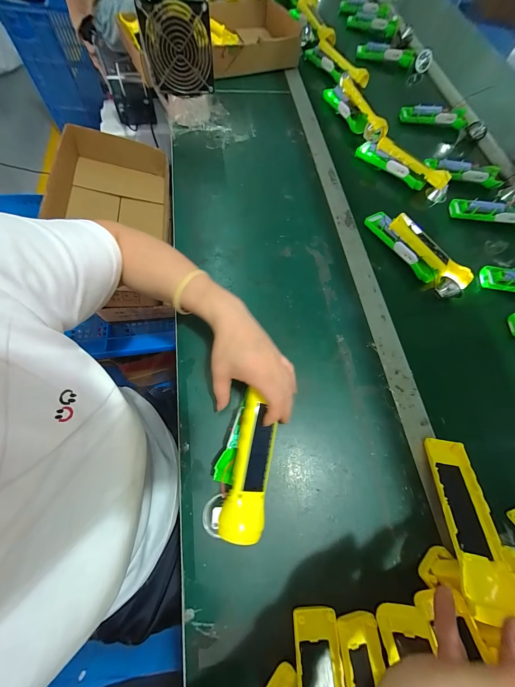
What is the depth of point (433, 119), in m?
0.617
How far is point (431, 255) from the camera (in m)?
0.421
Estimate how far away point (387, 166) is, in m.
0.531
